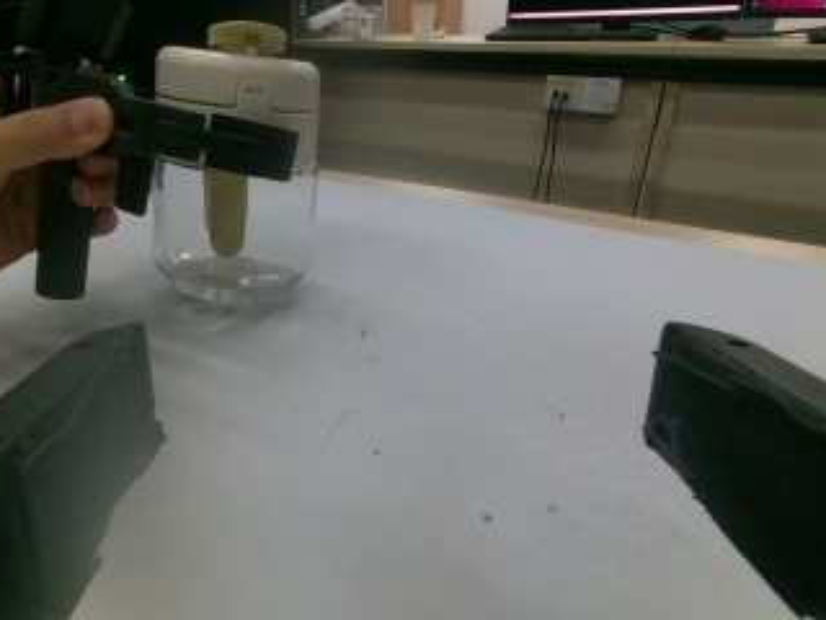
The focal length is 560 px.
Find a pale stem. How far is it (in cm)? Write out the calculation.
Location: (225, 205)
Edges: (205, 213), (246, 213)
Apparent size = 246 - 205 = 41 px
Real size ≈ 2.0 cm
Depth = focal length · real size / apparent size = 560 · 2.0 / 41 = 27.3 cm
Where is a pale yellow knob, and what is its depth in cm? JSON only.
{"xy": [246, 34], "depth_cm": 24.9}
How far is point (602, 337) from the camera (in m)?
0.27
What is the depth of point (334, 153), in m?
1.75
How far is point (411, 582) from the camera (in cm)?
16.0
